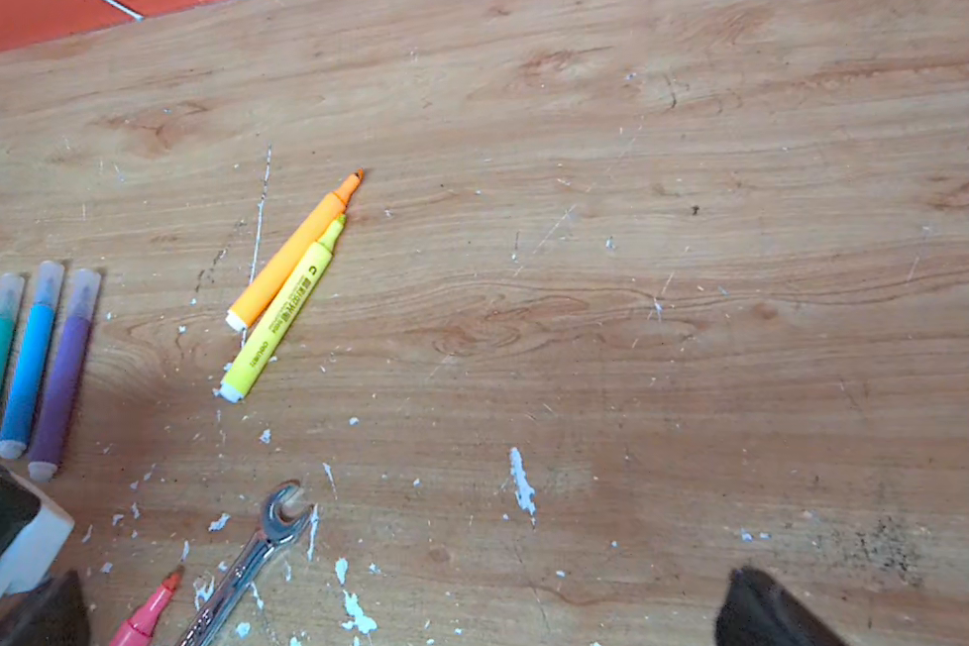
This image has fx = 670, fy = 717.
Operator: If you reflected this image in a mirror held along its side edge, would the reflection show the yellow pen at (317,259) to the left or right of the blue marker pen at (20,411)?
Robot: Left
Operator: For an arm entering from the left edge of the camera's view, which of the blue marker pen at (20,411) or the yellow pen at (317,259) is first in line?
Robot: The blue marker pen
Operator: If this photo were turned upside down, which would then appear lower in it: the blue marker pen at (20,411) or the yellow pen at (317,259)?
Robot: The yellow pen
